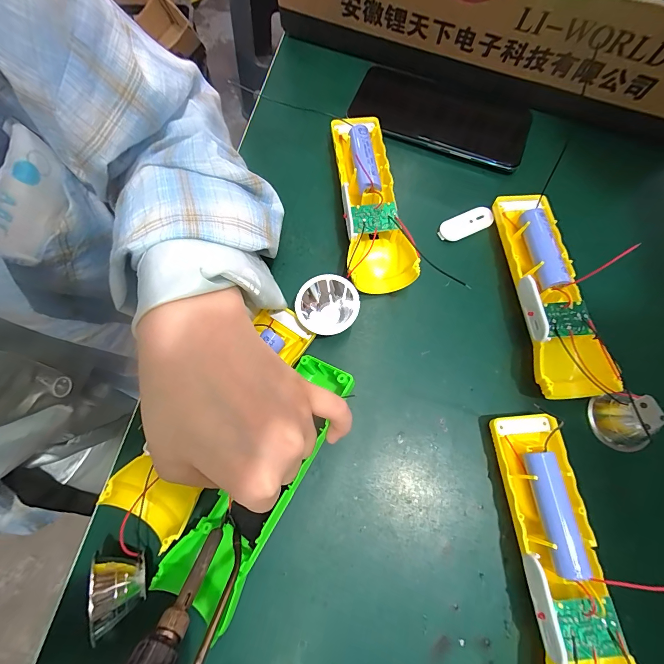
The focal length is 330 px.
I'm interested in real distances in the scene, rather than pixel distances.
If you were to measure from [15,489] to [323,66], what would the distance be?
517 mm

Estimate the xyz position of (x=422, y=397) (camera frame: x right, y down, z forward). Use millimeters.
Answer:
(66, 47, 242)

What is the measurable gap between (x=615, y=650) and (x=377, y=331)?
0.718 ft

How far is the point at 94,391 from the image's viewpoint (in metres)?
0.332

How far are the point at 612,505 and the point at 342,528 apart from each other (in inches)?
7.11

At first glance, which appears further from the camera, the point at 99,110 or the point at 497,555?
the point at 497,555

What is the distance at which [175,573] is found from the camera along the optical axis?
0.200 m

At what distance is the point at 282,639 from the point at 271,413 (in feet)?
0.499

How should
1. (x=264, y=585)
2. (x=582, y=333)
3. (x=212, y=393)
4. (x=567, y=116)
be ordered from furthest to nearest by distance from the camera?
(x=567, y=116), (x=582, y=333), (x=264, y=585), (x=212, y=393)

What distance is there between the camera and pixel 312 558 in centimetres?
21.1

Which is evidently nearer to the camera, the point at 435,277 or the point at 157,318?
the point at 157,318

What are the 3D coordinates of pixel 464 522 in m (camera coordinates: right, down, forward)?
(0.087, 0.126, 0.219)

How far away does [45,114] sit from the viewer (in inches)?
6.72

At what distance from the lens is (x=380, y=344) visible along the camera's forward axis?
0.254 m

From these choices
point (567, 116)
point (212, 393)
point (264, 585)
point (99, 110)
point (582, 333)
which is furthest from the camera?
point (567, 116)

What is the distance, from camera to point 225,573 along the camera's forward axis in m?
0.208

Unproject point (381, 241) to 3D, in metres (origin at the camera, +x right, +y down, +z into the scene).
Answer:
(0.040, -0.074, 0.269)

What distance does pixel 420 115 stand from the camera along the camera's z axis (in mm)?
351

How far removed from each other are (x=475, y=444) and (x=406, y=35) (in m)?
0.357

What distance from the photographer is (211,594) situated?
0.199 meters

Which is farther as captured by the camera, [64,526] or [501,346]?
[64,526]

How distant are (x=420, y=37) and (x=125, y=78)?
25.9 cm

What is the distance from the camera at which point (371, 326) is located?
0.839 feet
